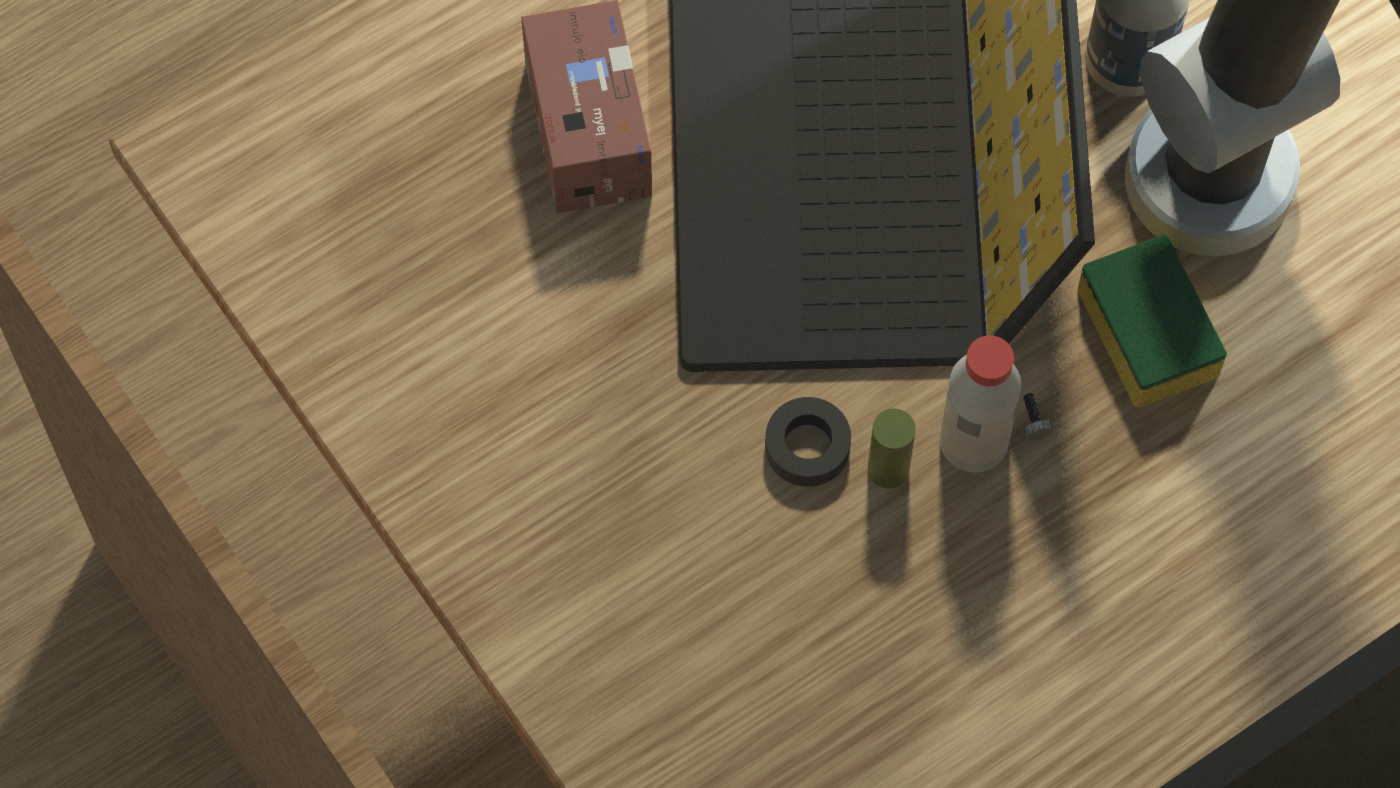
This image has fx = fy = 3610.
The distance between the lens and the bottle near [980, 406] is 233 centimetres.
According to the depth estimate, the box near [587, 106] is 245 centimetres from the camera.
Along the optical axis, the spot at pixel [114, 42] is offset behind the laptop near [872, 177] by 79 centimetres.
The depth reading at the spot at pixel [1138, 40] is 246 centimetres.
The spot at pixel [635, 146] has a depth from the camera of 244 centimetres.
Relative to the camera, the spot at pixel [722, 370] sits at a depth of 245 centimetres.
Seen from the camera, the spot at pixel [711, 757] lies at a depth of 235 centimetres.
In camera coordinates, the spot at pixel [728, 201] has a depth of 249 centimetres.
